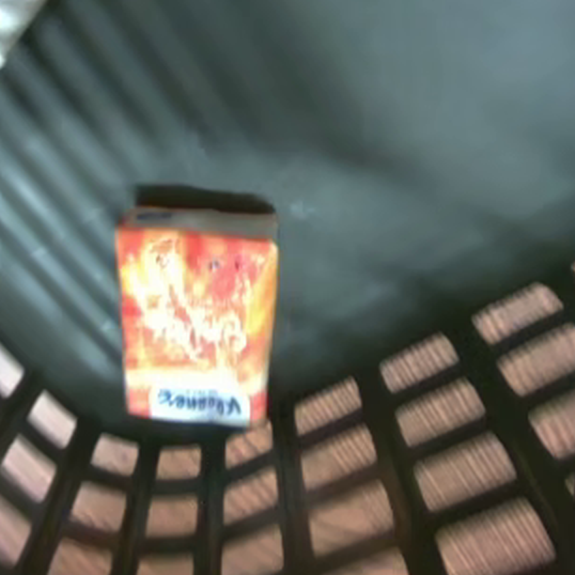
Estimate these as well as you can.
Operator: Could you tell me the width of the small orange tissue packet located at (198, 256)?
a: 9.5cm
b: 4.9cm
Robot: b
Operator: In the real world, how long is the small orange tissue packet located at (198, 256)?
a: 12.4cm
b: 7.5cm
c: 20.5cm
Robot: b
Operator: What distance separates the small orange tissue packet located at (198, 256) from the camera?
a: 18.8cm
b: 8.8cm
Robot: a
